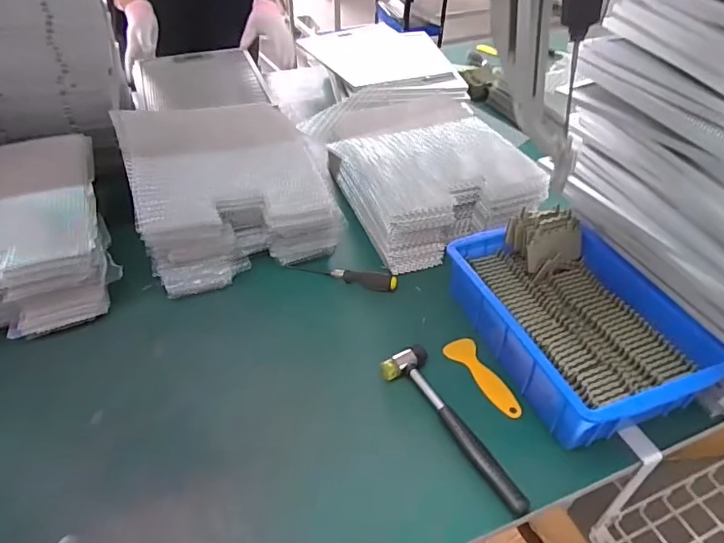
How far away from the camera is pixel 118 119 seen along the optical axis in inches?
28.60

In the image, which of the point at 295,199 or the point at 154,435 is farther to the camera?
the point at 295,199

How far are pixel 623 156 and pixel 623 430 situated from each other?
315mm

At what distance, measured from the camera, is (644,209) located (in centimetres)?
57.6

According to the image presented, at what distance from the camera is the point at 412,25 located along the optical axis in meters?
2.663

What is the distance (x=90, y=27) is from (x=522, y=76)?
0.695m

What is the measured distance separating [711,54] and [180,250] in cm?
62.4

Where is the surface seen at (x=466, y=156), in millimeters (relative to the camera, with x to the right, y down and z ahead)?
(165, -182, 789)

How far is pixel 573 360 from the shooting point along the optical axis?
22.31 inches

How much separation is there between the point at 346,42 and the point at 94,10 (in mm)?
611

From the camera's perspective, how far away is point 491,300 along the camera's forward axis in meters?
0.603

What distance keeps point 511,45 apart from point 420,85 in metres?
0.667

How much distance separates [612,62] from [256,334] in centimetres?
56.8

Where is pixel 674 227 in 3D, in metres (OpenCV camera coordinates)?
(0.340, -0.048, 0.544)

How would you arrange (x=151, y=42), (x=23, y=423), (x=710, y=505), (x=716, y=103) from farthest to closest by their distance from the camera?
(x=151, y=42), (x=710, y=505), (x=23, y=423), (x=716, y=103)

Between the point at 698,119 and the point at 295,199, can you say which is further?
the point at 295,199

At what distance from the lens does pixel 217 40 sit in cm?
131.6

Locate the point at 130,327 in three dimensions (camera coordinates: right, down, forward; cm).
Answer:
(-31.0, 7.5, 66.0)

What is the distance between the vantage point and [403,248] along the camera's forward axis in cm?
74.0

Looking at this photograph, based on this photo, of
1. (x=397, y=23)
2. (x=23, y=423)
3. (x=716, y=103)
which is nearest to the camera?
(x=716, y=103)

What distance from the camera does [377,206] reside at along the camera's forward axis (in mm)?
754

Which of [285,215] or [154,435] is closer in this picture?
[154,435]

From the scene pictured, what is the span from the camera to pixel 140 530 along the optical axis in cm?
47.2
